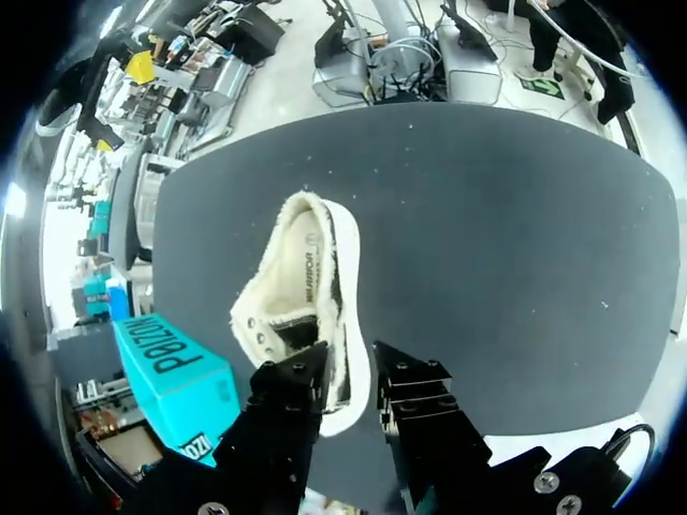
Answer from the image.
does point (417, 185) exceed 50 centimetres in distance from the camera No.
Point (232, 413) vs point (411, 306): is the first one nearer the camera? No.
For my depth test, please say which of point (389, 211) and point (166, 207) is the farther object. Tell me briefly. When point (389, 211) and point (166, 207) are compared by camera distance, the farther is point (166, 207).
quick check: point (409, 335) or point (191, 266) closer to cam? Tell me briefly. Of point (409, 335) and point (191, 266), the shallower in depth is point (409, 335).
